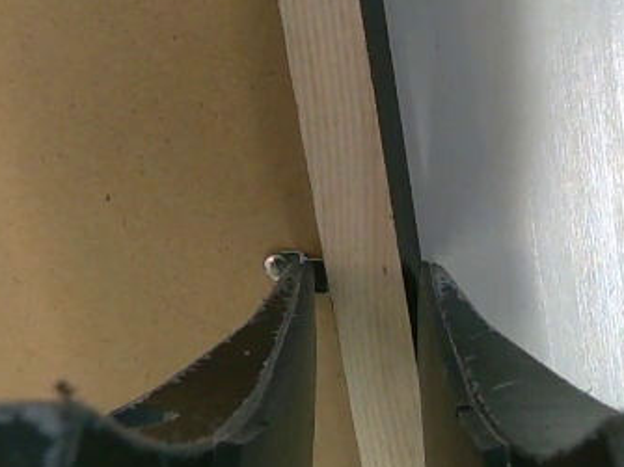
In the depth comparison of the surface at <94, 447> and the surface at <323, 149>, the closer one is the surface at <94, 447>.
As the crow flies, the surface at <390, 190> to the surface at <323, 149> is 15 mm.
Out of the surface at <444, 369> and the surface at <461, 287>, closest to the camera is the surface at <444, 369>.
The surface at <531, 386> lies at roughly 83 mm from the camera.
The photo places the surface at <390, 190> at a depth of 138 mm.
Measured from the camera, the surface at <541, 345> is 157 mm away.
